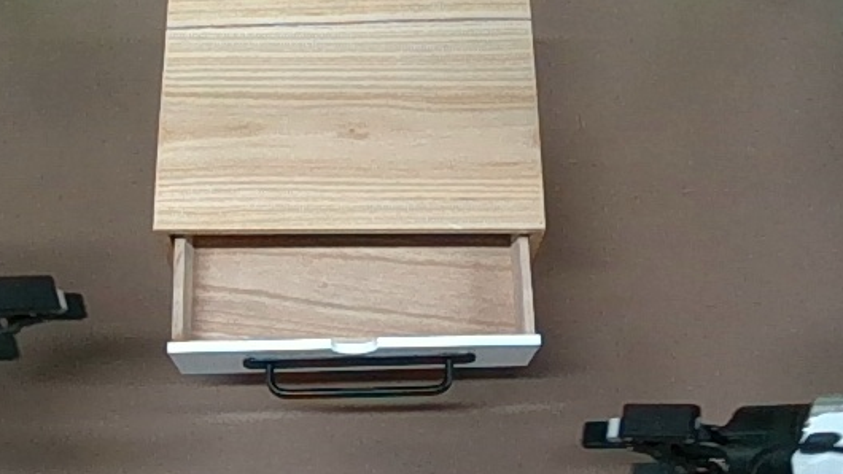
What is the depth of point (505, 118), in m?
0.95
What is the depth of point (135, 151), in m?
1.18
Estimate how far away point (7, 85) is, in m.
1.21
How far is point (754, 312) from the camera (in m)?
1.11
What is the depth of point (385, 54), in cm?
97.2
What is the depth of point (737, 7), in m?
1.23
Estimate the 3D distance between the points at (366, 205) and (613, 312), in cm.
34.7
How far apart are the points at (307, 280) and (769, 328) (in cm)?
50.4
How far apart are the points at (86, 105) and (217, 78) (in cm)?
29.7
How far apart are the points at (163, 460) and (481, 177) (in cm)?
43.5
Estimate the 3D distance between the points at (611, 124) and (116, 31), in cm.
59.1
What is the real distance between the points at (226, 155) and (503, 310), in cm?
29.6
